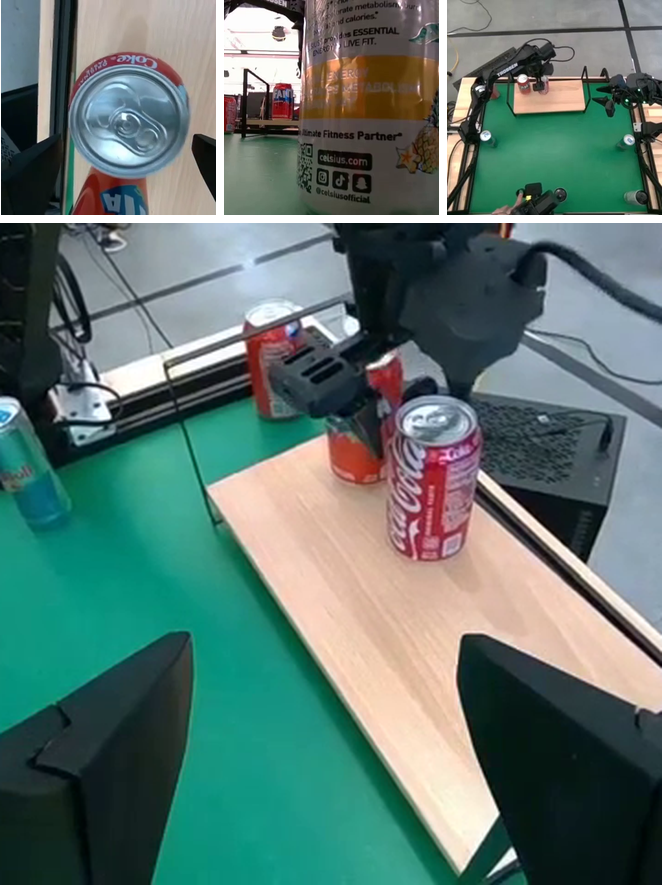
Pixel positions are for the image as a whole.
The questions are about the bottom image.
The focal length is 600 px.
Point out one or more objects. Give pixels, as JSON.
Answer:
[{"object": "red Fanta can", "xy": [355, 448]}]

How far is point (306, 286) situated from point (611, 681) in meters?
2.82

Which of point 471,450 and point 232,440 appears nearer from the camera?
point 471,450

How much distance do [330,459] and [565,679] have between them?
19.27 inches

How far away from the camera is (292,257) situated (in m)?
3.10

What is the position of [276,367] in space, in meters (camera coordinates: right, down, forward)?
(-0.038, -0.127, 0.406)

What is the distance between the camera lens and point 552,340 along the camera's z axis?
2.36 metres

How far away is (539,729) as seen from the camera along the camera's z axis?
0.09m

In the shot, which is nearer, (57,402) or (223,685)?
(223,685)

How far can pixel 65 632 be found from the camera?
1.739ft

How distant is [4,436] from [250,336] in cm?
27.0

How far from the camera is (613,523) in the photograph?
171.3 centimetres

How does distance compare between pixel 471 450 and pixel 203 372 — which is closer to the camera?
pixel 471 450

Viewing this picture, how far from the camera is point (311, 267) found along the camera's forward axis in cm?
300.2

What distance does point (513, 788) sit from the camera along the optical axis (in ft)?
0.30

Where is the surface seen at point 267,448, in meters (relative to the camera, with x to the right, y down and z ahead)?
(-0.075, -0.122, 0.686)

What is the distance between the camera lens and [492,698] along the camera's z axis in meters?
0.10

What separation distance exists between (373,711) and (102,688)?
359 millimetres
